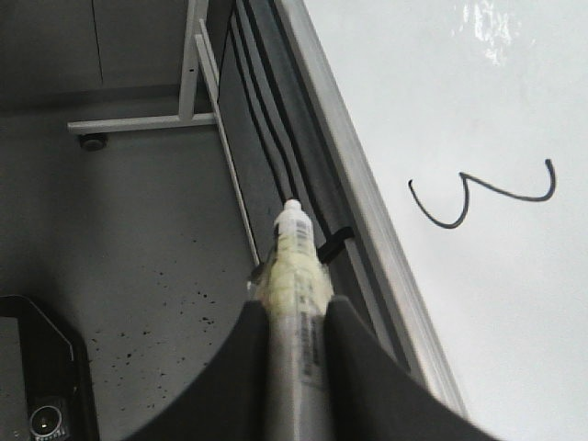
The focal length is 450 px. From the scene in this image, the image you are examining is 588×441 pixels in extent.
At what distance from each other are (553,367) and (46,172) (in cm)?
119.0

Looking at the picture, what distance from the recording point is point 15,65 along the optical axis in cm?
103.3

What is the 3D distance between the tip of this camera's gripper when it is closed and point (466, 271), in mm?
209

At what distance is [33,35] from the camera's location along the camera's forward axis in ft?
3.14

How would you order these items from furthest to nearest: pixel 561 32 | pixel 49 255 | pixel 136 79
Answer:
pixel 136 79 > pixel 49 255 > pixel 561 32

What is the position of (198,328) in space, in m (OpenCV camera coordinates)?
(-0.235, 0.280, 1.074)

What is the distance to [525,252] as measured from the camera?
27.5cm

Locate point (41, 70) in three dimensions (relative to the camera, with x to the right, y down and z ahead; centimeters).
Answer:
(-59.8, -32.8, 106.2)

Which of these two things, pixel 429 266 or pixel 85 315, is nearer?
pixel 429 266

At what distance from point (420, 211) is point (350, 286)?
0.599 feet

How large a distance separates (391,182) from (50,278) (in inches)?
37.65

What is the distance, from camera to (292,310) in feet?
0.36

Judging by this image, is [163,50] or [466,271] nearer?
[466,271]

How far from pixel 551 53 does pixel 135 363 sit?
0.99m

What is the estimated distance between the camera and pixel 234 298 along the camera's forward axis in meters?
1.13

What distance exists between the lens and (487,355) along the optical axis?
0.924 ft

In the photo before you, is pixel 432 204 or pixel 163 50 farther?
pixel 163 50

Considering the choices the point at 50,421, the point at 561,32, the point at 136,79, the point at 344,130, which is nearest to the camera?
the point at 561,32

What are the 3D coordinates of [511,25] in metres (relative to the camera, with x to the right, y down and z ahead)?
(0.139, -0.121, 0.296)

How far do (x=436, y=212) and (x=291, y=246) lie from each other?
19.8 centimetres

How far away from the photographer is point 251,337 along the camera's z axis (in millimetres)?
92

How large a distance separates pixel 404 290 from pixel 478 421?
0.09m

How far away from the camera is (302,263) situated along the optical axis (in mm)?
132

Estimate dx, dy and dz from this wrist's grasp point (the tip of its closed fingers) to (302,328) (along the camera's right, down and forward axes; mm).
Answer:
(0, -5, -13)

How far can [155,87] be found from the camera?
119.3 centimetres

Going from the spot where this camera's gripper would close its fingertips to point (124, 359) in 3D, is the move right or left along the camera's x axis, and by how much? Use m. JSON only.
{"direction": "left", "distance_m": 0.382}

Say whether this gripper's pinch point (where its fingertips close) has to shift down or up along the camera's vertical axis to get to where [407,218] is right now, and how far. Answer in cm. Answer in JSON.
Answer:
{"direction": "up", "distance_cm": 2.6}
